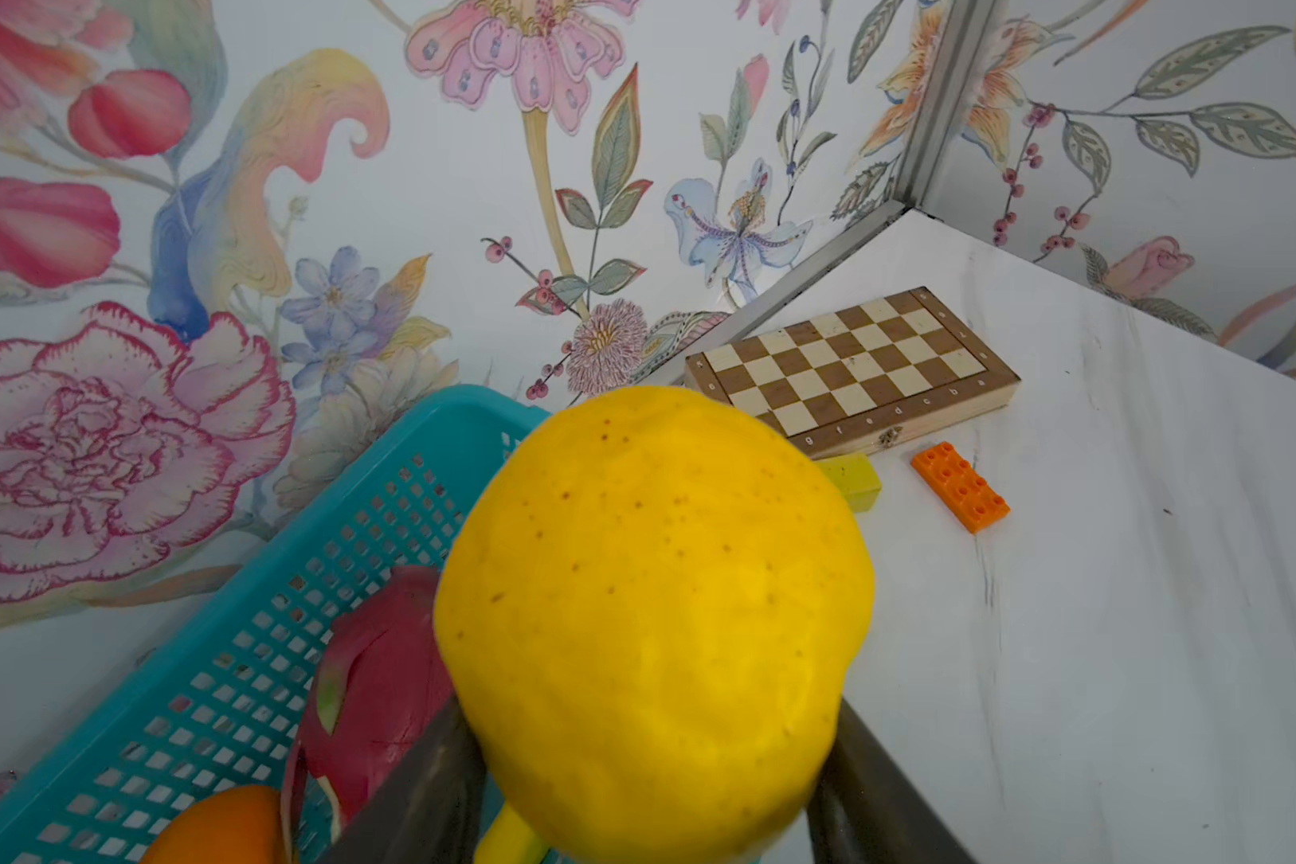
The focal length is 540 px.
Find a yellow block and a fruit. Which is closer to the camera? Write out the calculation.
Yellow block: at (857, 474), depth ≈ 37.9 cm
Fruit: at (655, 593), depth ≈ 6.9 cm
Depths: 6.9 < 37.9
Answer: fruit
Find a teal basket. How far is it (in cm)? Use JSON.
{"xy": [193, 729], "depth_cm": 25.6}
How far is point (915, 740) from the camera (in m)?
0.304
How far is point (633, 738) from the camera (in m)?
0.066
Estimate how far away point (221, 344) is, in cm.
26.2
